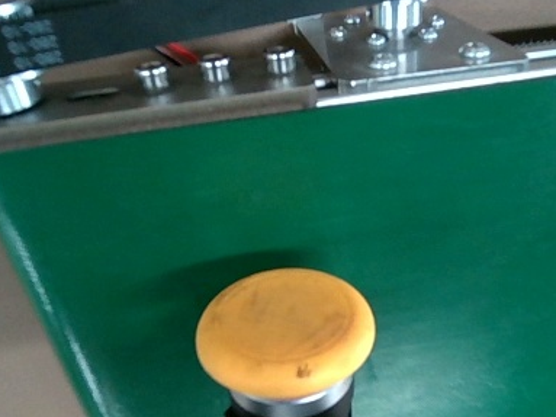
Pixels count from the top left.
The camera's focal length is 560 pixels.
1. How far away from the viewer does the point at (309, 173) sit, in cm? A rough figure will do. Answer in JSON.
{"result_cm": 14}
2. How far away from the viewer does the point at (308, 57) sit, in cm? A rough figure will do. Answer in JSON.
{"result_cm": 15}
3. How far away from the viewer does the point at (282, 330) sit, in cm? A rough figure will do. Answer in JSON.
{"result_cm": 12}
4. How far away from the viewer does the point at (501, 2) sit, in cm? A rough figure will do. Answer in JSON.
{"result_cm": 19}
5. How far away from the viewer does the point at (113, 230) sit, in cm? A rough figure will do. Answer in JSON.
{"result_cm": 14}
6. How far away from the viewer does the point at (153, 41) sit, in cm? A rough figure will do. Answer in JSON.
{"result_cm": 13}
